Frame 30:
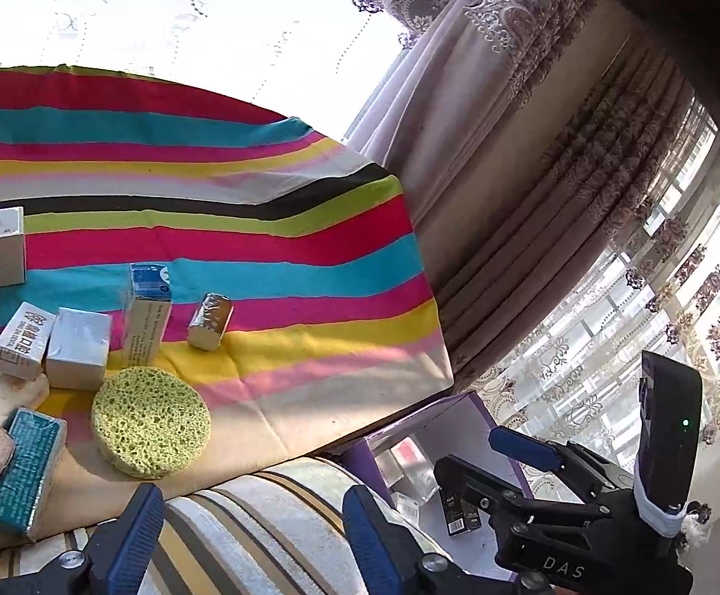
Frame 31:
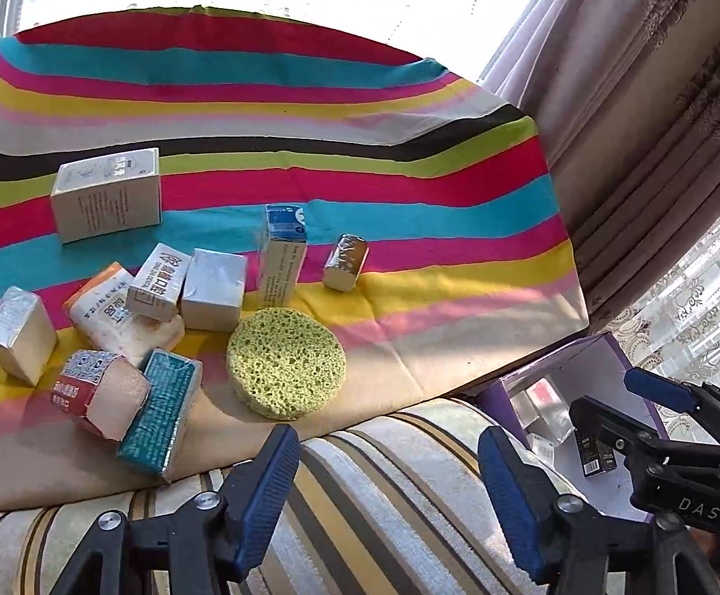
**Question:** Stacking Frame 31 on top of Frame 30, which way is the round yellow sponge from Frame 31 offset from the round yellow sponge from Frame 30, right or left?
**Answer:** right

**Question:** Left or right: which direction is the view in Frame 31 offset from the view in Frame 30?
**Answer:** left

